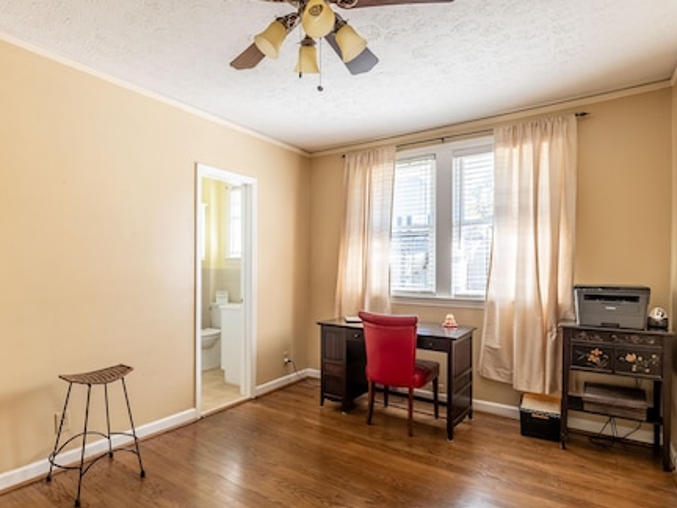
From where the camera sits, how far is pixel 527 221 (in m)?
3.67

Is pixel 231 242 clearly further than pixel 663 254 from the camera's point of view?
Yes

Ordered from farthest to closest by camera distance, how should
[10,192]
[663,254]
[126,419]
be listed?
[663,254] → [126,419] → [10,192]

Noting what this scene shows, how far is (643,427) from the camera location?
3.33 meters

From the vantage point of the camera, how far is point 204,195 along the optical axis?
17.2 ft

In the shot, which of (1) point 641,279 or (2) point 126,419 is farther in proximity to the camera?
(1) point 641,279

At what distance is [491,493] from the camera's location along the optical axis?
99.0 inches

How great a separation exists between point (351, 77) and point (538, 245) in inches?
79.7

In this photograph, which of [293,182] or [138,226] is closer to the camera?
[138,226]

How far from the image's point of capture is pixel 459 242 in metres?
4.10

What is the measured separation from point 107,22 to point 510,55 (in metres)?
2.44

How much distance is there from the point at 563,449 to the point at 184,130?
382cm

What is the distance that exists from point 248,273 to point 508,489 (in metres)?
2.75

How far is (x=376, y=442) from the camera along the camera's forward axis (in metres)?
3.12

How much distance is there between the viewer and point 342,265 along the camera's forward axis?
4552 mm

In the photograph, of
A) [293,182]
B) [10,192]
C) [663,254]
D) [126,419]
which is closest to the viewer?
[10,192]

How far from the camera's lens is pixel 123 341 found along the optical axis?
9.24ft

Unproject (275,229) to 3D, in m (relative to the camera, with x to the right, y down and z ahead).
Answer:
(-0.72, -0.26, 4.44)

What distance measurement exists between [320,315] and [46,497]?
3.23 meters

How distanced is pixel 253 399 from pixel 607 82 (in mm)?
3927

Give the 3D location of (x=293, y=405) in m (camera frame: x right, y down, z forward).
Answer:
(-0.46, 1.47, 3.89)

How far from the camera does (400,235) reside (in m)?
4.40

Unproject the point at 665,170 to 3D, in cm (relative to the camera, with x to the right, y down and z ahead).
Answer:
(233, -60, 338)
